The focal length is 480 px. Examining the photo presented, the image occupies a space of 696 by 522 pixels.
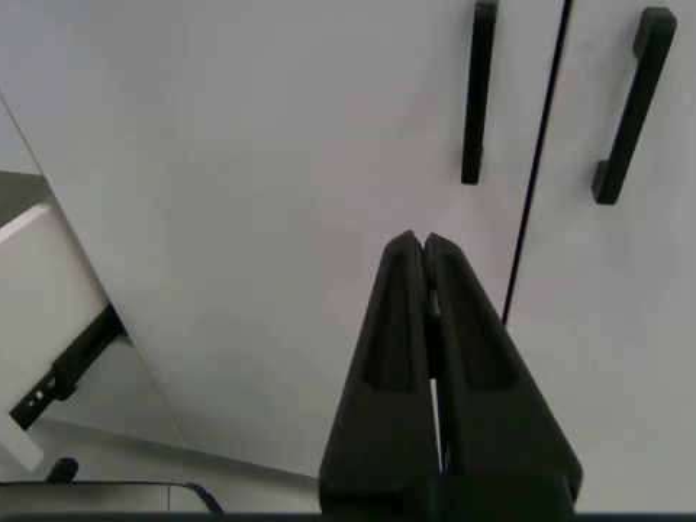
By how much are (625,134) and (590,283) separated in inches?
5.14

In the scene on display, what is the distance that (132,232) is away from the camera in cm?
42.4

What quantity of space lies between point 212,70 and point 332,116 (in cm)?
8.1

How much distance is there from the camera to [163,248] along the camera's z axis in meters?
0.43

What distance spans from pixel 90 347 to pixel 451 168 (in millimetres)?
415

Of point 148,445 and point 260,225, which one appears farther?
point 148,445

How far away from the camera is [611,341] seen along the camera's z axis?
372mm

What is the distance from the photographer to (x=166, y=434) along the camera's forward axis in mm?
674

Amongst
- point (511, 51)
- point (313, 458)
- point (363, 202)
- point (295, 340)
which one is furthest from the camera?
point (313, 458)

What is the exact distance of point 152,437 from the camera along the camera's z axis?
0.69 metres

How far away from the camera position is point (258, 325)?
45.9 centimetres

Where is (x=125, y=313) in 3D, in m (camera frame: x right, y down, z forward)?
(-0.230, 0.055, 0.506)

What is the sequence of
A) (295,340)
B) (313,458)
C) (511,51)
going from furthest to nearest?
(313,458), (295,340), (511,51)

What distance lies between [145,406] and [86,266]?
0.23 m

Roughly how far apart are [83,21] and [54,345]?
0.30 meters

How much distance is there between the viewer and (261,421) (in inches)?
22.57

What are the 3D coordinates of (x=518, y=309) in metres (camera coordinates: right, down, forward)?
(0.138, 0.040, 0.373)

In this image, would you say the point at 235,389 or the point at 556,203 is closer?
the point at 556,203

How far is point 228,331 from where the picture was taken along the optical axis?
0.48 metres

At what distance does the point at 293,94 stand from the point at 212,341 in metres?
0.29

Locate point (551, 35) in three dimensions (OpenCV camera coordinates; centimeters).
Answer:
(11.0, -12.3, 24.6)

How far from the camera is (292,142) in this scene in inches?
12.84
